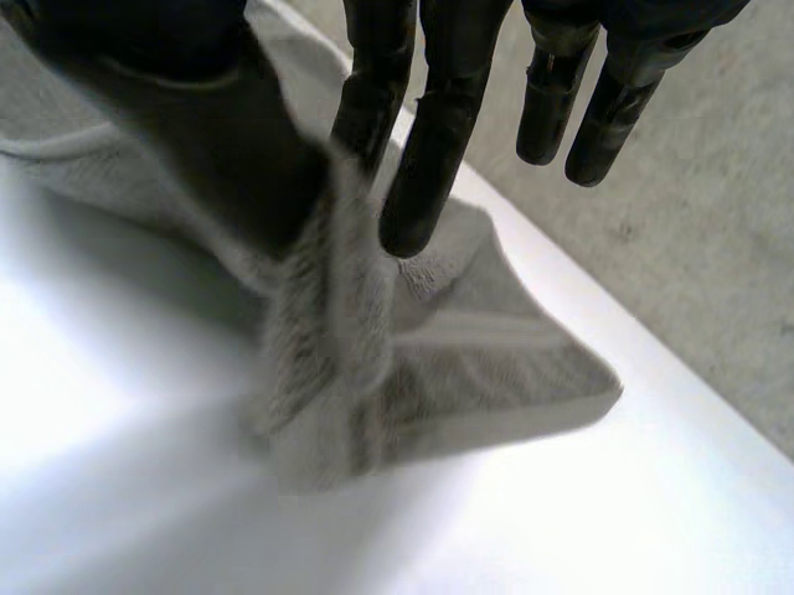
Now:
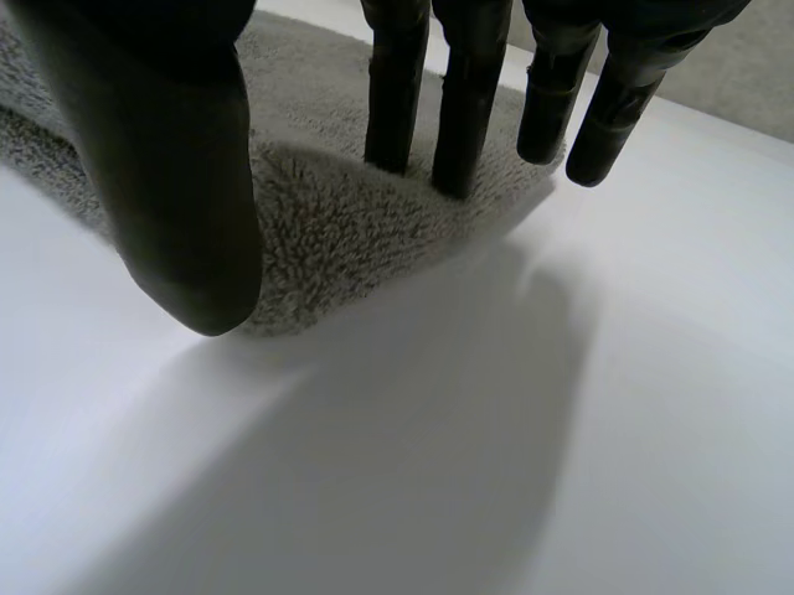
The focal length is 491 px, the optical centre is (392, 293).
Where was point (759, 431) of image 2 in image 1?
out of view
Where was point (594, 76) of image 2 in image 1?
[557, 249]
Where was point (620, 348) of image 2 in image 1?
[398, 530]
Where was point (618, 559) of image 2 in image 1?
out of view
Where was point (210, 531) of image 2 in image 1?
out of view
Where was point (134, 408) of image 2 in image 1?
out of view
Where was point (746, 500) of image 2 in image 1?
out of view
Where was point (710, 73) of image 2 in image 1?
[653, 289]
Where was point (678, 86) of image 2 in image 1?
[624, 288]
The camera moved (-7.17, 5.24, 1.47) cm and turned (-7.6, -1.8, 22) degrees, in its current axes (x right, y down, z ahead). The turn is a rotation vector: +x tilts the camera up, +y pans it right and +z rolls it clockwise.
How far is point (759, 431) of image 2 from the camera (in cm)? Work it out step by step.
Match in image 1: out of view, so can't triangulate
Estimated depth ~ 24.7 cm
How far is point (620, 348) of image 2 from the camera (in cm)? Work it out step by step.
Match in image 1: (398, 530)
Lens distortion: small
With the camera's turn undone = (398, 530) rotated by (7.6, 1.8, -22) degrees = (485, 435)
Parallax in x = 485 - 620 = -135 px
Pixels from centre = 485 - 392 = 93 px
Depth = (focal length * move right - pixels from centre * move ahead) / parallax = (491 * (-7.17) - 93 * 1.47) / (-135) = (-3520.47 - 136.71) / (-135) = -3657.18 / (-135) = 27.1 cm
